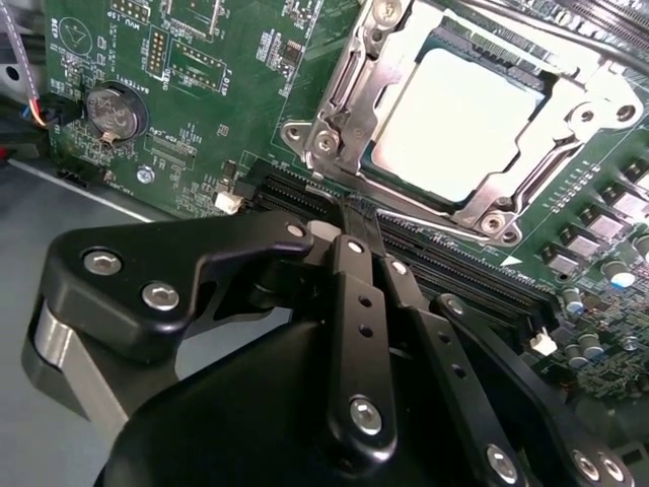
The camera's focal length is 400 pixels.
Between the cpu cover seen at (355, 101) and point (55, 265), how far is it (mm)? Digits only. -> 98
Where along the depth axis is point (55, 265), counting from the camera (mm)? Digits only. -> 70
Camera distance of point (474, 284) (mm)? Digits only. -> 174
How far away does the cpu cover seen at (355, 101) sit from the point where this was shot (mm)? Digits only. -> 132
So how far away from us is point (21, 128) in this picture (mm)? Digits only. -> 179
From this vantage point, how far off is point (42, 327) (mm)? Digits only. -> 75
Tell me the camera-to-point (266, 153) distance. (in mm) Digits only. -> 157
